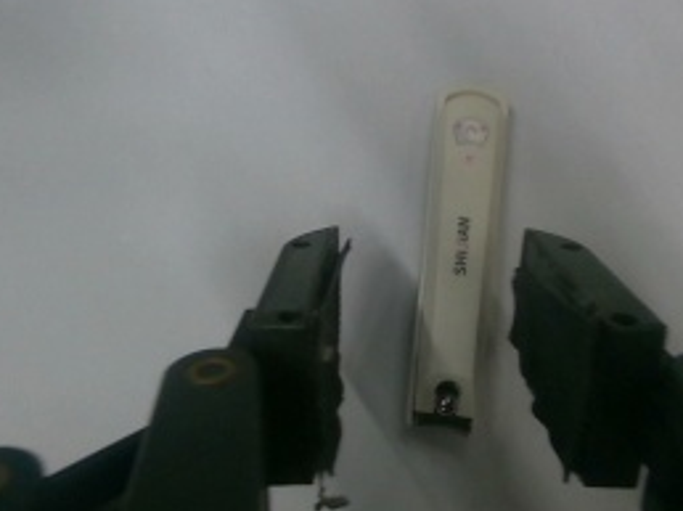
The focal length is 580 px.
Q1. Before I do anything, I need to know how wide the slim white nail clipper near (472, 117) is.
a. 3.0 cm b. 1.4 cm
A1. b.

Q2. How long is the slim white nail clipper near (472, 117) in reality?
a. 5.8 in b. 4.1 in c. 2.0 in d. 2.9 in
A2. d.

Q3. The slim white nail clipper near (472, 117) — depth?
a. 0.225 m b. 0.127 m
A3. b.

